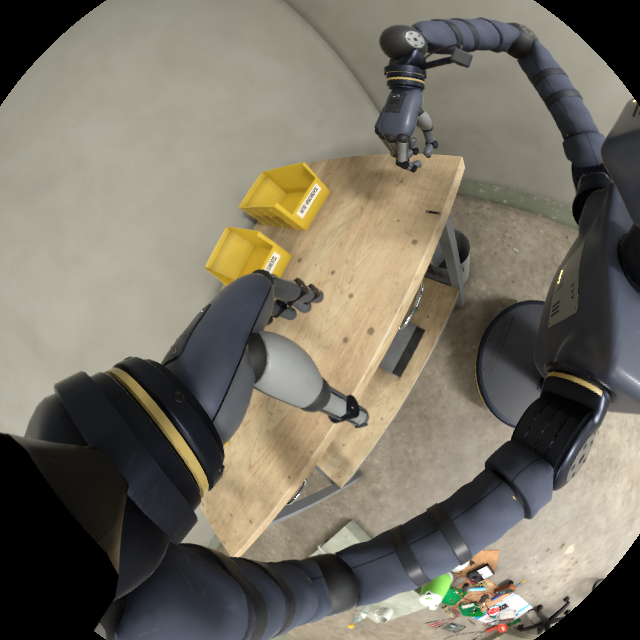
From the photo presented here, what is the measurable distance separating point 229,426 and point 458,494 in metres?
0.26

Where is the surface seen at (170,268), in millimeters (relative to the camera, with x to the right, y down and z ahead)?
(-506, -174, 660)

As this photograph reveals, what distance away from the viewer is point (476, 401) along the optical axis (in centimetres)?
92.0

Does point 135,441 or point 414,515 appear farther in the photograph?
point 414,515

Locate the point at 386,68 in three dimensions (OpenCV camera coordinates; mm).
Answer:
(97, -367, 183)

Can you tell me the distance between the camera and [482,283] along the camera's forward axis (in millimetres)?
1049

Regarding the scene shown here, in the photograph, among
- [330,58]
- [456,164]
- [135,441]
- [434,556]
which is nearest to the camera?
[135,441]

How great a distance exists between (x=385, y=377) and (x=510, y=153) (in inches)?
52.69

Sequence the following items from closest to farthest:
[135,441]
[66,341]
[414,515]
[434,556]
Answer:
[135,441]
[434,556]
[66,341]
[414,515]

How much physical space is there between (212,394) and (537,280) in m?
1.45

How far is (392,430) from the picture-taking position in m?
1.14

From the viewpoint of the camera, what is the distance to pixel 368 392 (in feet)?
3.41

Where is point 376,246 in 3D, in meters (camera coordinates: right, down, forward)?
(0.115, -0.150, 0.448)

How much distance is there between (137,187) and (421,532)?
37.89 inches

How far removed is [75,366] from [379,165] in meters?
1.18

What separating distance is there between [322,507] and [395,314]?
1.50 meters

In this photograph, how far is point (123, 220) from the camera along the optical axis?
48.4cm

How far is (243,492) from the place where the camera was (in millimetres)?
471

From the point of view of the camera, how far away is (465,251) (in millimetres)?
1025

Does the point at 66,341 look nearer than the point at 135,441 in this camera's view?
No

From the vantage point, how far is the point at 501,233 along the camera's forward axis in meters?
1.02

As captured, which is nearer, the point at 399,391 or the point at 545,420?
the point at 545,420

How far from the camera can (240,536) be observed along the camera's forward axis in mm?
431
